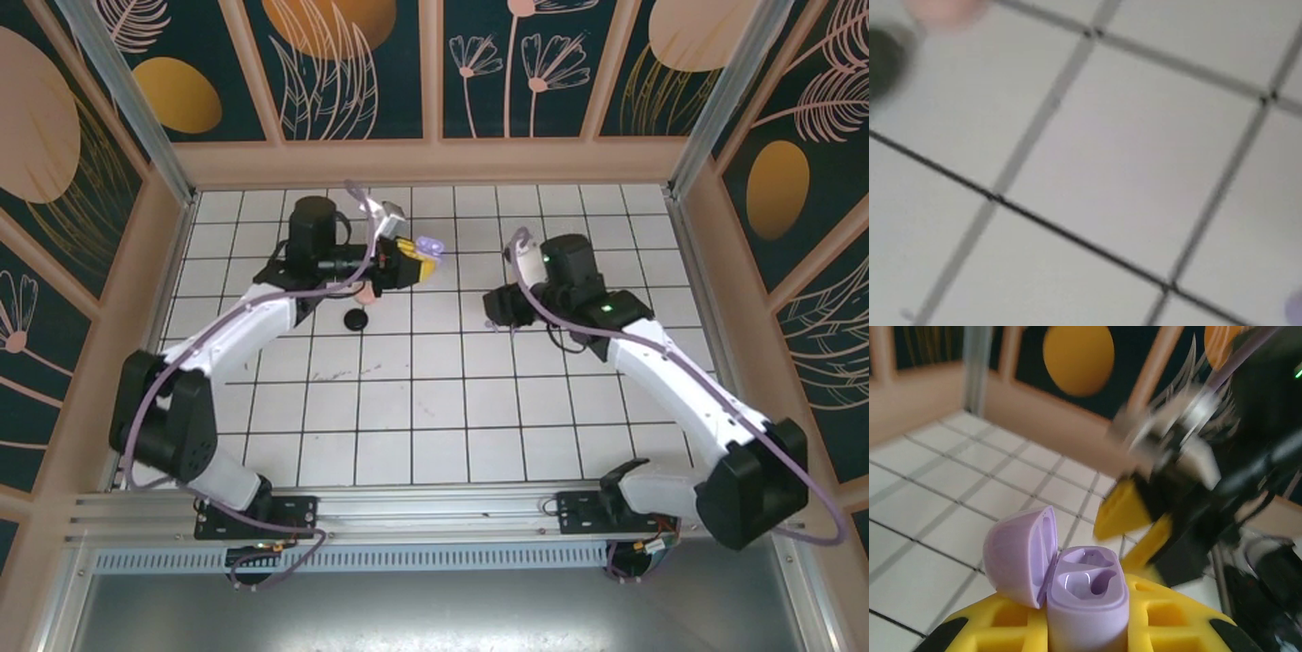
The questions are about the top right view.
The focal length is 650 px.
(1) How far into the scene is the spot at pixel (985,303), counting from the camera in cm?
Solution: 30.6 centimetres
(2) Please compute the straight-line distance between the spot at pixel (985,303) and the spot at pixel (953,109). [cm]
Solution: 10.9 centimetres
(3) Tell me how far into the scene the spot at pixel (953,241) sits, measured from the camera. [cm]
Solution: 32.4 centimetres
(4) please estimate depth for the spot at pixel (981,295)
[cm]
Solution: 30.9 centimetres
(5) How much distance separates the camera from the spot at pixel (1222,22) in cm?
Solution: 32.5 centimetres
(6) What's nearer the camera in this picture, the spot at pixel (953,109) or the spot at pixel (1207,290)?
Solution: the spot at pixel (1207,290)
(7) What distance is the spot at pixel (937,99) from the camera at in cm?
Solution: 36.0 centimetres
